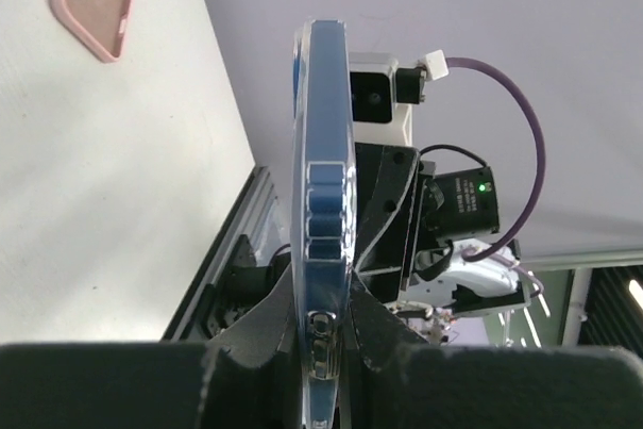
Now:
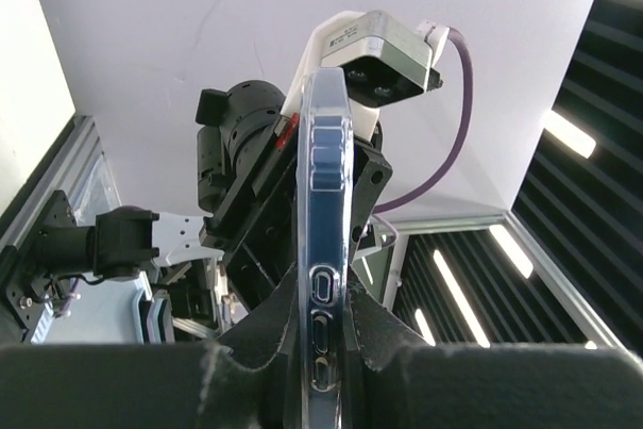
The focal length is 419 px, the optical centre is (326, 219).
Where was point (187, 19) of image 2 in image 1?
hidden
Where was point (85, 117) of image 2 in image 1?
[262, 168]
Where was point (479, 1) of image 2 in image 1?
out of view
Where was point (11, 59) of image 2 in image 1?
[209, 130]
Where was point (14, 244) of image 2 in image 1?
[212, 282]
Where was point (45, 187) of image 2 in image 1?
[233, 233]
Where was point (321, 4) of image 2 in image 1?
[475, 34]
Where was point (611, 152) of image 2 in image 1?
out of view
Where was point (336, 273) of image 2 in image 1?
moved
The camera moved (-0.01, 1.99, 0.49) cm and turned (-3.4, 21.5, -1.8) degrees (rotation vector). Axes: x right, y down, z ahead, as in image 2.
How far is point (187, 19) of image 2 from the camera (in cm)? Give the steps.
In image 1: hidden, so can't triangulate
Depth ~ 67.7 cm
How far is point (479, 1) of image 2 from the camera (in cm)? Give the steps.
In image 1: out of view, so can't triangulate
Depth ~ 72.5 cm
